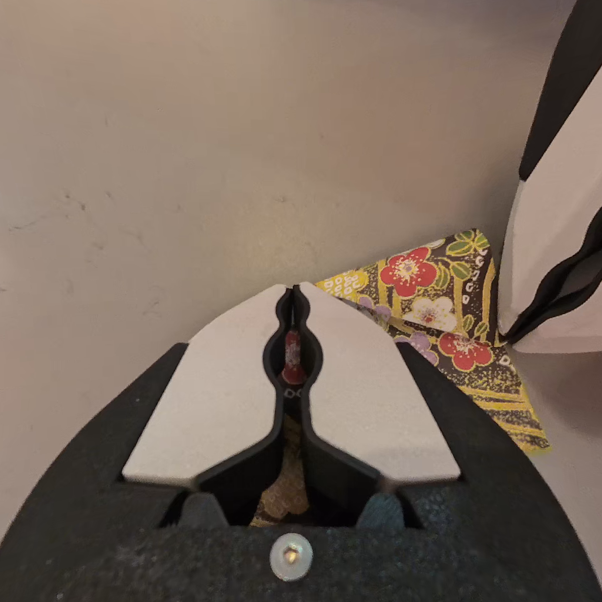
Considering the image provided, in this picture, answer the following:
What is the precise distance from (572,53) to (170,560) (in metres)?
0.14

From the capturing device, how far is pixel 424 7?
0.17 metres

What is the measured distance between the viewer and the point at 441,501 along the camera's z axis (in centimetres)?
5.8

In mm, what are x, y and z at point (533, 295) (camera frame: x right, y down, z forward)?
(74, -1, 113)

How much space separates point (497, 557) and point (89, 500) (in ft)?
0.21

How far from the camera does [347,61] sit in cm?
16.7

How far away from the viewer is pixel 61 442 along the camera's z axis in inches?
6.03

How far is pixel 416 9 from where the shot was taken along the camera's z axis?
0.546ft

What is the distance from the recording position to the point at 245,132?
16.8cm

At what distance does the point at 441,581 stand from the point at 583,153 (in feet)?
0.35

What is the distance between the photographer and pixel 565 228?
101 mm

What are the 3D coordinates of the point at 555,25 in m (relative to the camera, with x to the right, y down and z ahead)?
(0.109, -0.117, 0.156)

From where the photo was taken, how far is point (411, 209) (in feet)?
0.49

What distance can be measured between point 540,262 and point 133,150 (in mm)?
180

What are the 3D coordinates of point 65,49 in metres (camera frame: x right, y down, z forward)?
(-0.126, -0.133, 0.190)

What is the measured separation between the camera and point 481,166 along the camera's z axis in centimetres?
15.0
